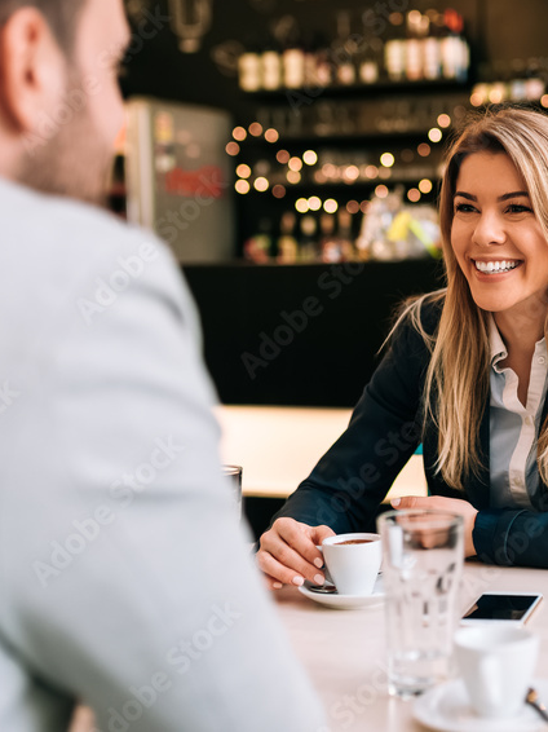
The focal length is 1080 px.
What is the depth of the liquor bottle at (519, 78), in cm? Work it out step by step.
Opposite edges: (514, 59), (521, 103)
True span ≈ 23.8 cm
Span in pixels = √((521 − 514)² + (103 − 59)²) = 45 px
Depth = focal length × true span ÷ span in pixels = 1080 × 23.8 ÷ 45 = 571.2 cm
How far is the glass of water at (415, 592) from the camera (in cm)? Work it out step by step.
Opposite edges: (419, 510), (419, 694)
True span ≈ 16.9 cm
Span in pixels = 694 − 510 = 184 px
Depth = focal length × true span ÷ span in pixels = 1080 × 16.9 ÷ 184 = 99.2 cm
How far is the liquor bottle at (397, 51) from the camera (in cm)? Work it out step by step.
Opposite edges: (395, 12), (395, 81)
True span ≈ 39.2 cm
Span in pixels = 81 − 12 = 69 px
Depth = focal length × true span ÷ span in pixels = 1080 × 39.2 ÷ 69 = 613.6 cm
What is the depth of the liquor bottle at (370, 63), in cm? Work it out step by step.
Opposite edges: (372, 36), (368, 85)
True span ≈ 28.4 cm
Span in pixels = √((372 − 368)² + (85 − 36)²) = 49 px
Depth = focal length × true span ÷ span in pixels = 1080 × 28.4 ÷ 49 = 626.0 cm
